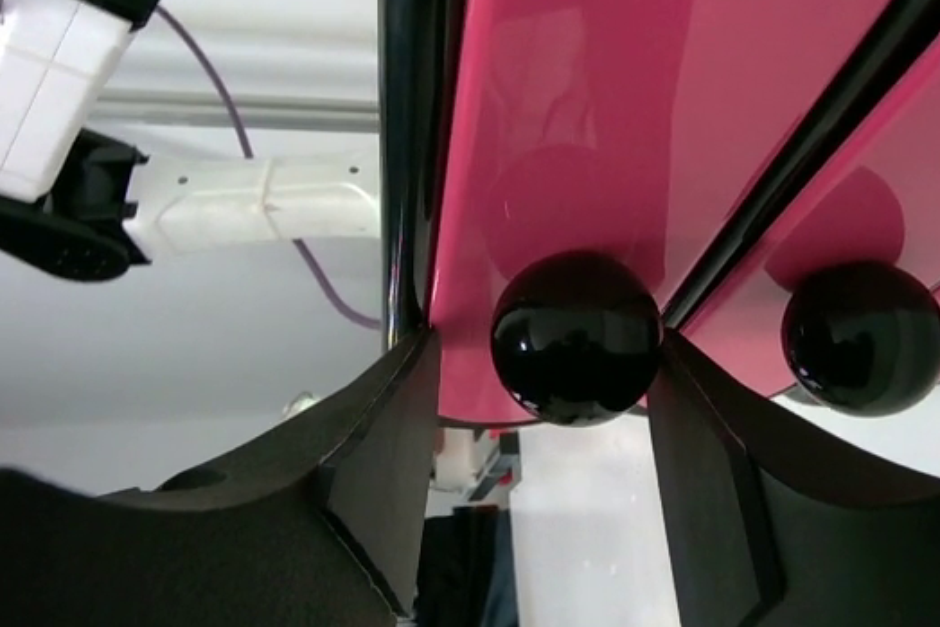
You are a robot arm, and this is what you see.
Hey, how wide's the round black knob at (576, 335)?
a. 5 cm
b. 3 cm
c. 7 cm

b.

